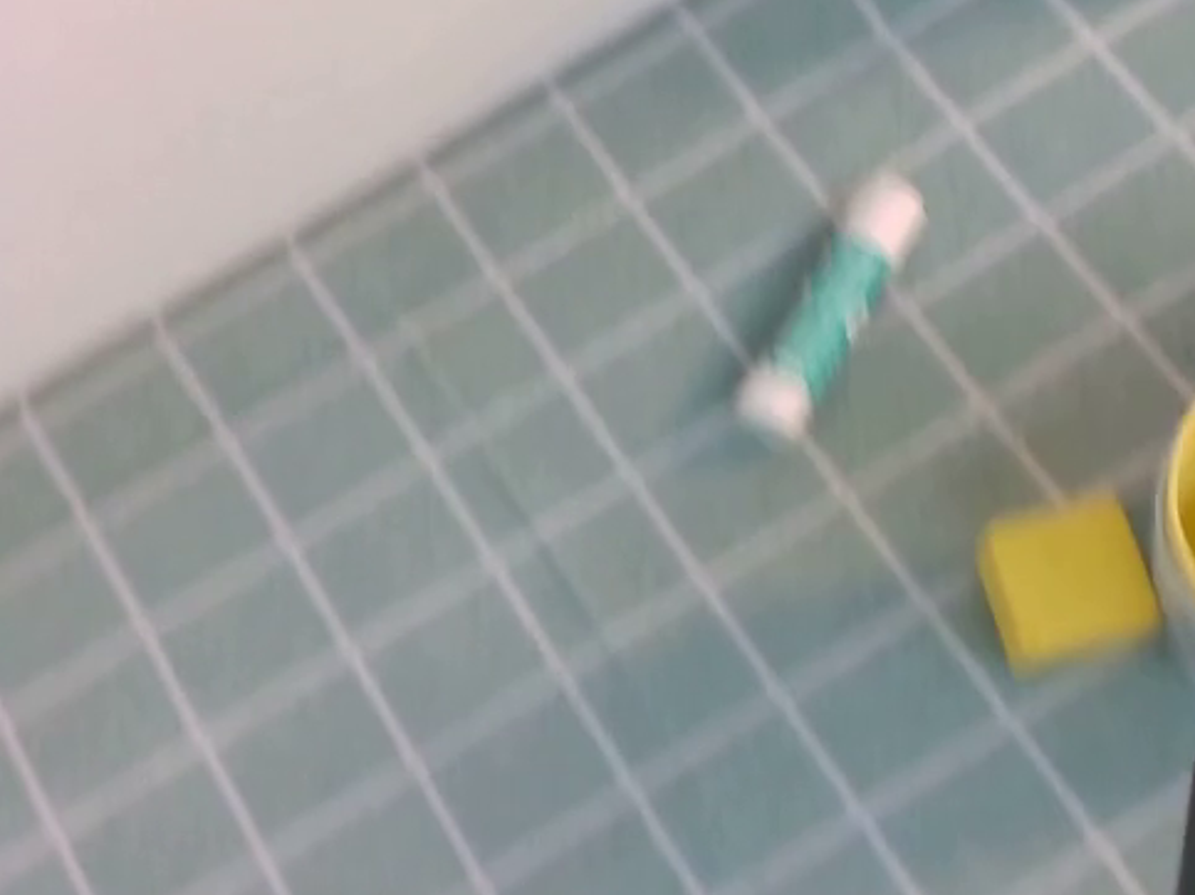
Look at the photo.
How wide is the glue stick located at <884, 218> where the fingers would close on it in mm? A rough figure will do. Just the number. Answer: 18
Actual length of the glue stick located at <884, 218>, please. Report lengths in mm. A rough figure will do. Just the number. Answer: 88
